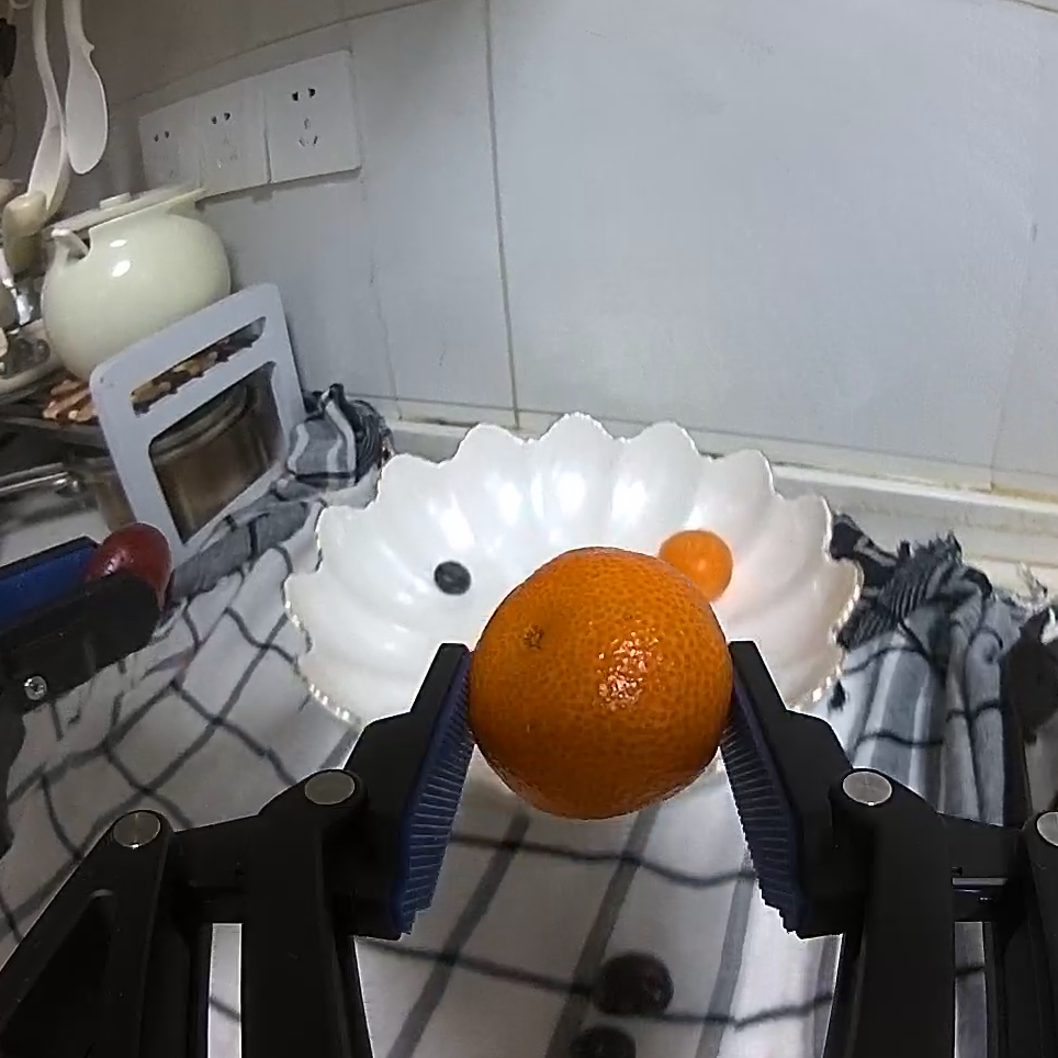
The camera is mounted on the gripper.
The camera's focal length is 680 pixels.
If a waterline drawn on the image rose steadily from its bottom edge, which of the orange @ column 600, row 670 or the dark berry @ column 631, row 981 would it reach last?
the orange
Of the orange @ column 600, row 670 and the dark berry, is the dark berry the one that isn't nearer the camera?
yes
